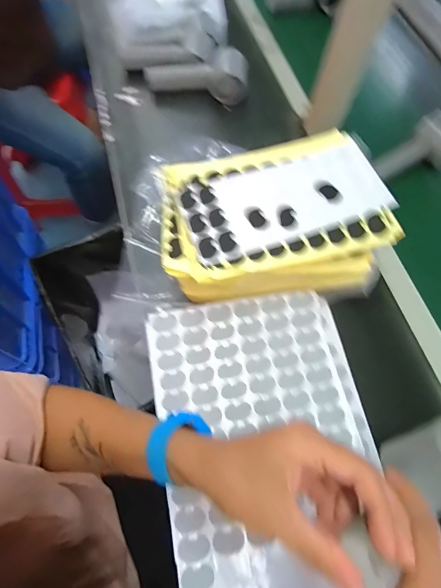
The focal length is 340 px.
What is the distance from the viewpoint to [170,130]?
24.42 inches

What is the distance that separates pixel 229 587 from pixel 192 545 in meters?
0.046

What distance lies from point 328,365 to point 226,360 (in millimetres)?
115

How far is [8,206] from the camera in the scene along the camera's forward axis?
2.904 ft

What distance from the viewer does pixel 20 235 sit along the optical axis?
36.02 inches

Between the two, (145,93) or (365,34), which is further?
(145,93)

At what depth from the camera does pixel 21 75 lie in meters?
0.925

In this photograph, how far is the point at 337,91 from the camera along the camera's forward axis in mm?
463

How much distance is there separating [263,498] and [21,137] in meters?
0.971

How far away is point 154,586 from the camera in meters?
0.441

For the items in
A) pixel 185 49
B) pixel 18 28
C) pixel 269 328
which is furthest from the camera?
pixel 18 28

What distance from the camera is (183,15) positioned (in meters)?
0.591

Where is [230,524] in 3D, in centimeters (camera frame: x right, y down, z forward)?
(1.0, 22.0, 32.2)

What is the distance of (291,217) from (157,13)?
19.61 inches

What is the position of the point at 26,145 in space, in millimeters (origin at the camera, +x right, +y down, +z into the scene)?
(-486, -374, 849)

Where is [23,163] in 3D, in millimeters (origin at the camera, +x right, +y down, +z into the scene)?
(-885, -586, 1521)

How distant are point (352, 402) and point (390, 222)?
197 mm

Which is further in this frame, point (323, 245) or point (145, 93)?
point (145, 93)

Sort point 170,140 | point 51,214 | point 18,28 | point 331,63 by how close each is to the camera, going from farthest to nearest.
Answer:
point 51,214 → point 18,28 → point 170,140 → point 331,63

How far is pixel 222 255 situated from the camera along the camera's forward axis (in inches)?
13.54

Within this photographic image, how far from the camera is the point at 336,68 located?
17.33 inches

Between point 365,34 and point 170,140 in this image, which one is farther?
point 170,140

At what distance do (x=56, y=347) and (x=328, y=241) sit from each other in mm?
858
